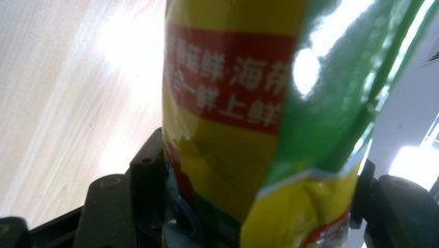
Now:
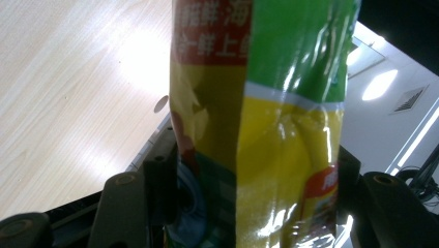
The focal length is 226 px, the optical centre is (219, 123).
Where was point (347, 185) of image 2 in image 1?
on the gripper
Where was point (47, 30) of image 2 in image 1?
[57, 62]
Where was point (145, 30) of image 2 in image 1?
[156, 35]
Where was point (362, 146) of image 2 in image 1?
[397, 106]
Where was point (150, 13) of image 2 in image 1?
[158, 16]
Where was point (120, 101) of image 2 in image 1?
[145, 115]
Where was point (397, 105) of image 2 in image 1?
[431, 54]
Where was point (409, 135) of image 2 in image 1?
out of view
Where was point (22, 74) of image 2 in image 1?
[44, 114]
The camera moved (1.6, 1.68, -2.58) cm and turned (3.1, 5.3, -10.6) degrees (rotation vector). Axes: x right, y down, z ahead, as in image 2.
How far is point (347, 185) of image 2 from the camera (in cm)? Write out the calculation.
Match in image 1: it moves with the camera, so can't triangulate
Estimated depth ≈ 7.3 cm
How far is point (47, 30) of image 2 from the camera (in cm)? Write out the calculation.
Match in image 1: (57, 62)
Lens distortion: small
Corrected for the turn = (57, 62) rotated by (-3.1, -5.3, 10.6) degrees = (40, 39)
Disparity in y = 39 - 30 = 9 px, too small to triangulate
Estimated depth ≈ 18.7 cm
